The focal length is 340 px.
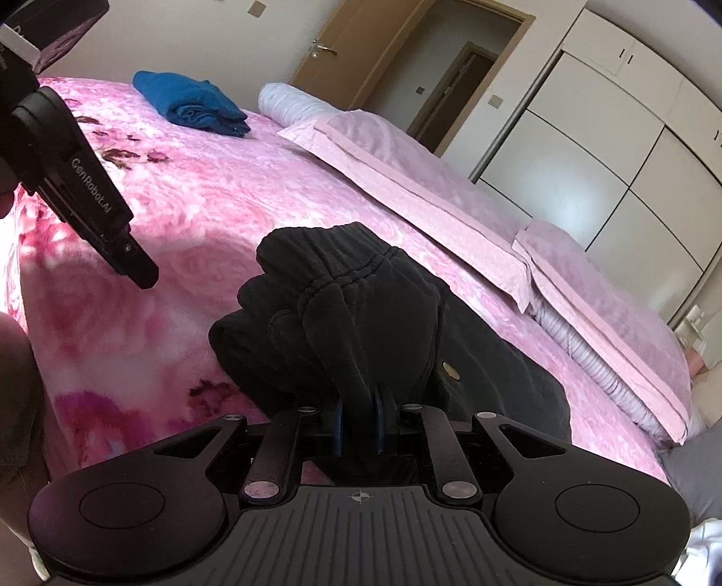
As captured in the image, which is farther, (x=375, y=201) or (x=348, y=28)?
(x=348, y=28)

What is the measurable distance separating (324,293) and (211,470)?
0.084 meters

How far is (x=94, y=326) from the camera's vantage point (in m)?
0.144

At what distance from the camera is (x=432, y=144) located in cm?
320.8

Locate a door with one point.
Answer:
(361, 49)

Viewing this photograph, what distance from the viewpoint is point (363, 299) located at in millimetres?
149

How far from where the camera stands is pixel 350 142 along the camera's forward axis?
0.776m

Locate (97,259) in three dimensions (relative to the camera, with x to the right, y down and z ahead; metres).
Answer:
(-0.179, -0.037, 0.177)

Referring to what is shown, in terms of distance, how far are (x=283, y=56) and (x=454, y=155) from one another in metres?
1.319

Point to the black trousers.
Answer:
(342,310)

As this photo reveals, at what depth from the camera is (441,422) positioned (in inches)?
3.43

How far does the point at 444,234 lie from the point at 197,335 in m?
0.659

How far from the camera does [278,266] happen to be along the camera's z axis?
0.149m

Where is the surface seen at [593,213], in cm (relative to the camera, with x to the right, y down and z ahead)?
(152.4, -65.2, 176.0)

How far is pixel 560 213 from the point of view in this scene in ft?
6.153

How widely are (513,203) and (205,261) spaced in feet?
7.273

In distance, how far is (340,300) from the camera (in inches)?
5.25

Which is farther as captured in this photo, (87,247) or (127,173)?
(127,173)

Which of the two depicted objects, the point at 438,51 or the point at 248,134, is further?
the point at 438,51
